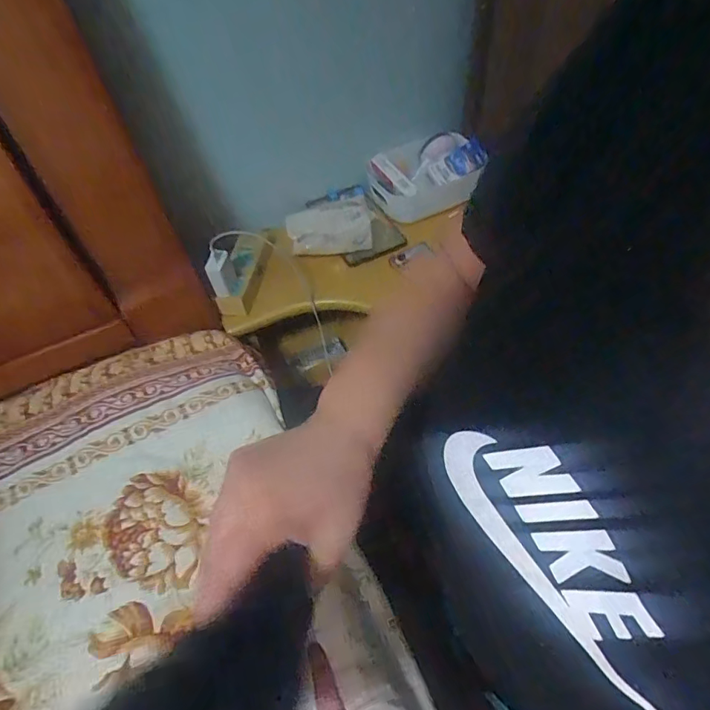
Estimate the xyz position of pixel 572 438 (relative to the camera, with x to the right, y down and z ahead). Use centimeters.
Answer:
(10.4, 4.0, 22.5)

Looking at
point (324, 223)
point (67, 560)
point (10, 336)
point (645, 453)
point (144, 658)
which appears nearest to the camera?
point (645, 453)

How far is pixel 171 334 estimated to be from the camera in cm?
73.1

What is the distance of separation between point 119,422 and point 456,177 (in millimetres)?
688

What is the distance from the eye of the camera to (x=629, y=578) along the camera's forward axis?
7.73 inches

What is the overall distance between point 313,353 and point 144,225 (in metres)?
0.380

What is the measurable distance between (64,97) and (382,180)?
19.24 inches

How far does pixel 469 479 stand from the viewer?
0.261 m

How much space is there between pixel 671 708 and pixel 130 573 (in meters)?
0.507

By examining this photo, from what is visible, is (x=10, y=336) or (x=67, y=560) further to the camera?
(x=10, y=336)

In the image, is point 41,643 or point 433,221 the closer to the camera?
point 41,643

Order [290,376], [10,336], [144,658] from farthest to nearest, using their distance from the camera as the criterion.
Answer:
1. [290,376]
2. [10,336]
3. [144,658]

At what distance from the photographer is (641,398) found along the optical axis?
206 mm

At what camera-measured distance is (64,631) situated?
19.21 inches

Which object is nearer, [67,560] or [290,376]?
[67,560]

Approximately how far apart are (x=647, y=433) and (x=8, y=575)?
633 mm

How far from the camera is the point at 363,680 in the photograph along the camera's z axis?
465mm

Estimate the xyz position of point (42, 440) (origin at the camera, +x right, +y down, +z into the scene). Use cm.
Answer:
(-40.1, 11.0, 60.8)

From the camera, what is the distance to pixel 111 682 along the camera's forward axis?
460mm

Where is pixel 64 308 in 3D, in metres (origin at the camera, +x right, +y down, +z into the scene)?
(-0.386, -0.062, 0.631)

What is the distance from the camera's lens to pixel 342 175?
3.080 ft

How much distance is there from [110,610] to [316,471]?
0.392m

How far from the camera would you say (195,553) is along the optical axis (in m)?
0.532
